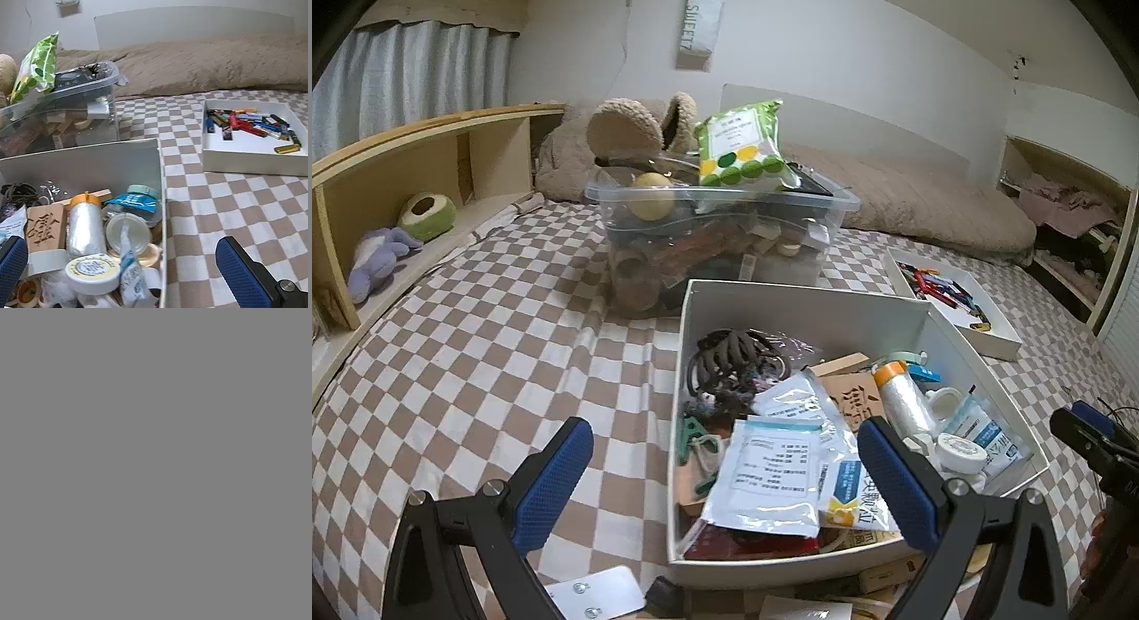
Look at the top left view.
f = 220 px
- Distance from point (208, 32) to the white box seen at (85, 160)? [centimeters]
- It's about 105.0 cm.
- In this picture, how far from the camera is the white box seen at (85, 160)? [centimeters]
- 34.3 cm or so.
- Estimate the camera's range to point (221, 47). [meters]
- I'd say 0.845 m.
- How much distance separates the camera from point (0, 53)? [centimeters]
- Looks like 105.1 cm.
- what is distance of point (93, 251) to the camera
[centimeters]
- Somewhere near 20.7 cm.
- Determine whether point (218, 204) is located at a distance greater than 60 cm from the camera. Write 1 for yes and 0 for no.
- 0
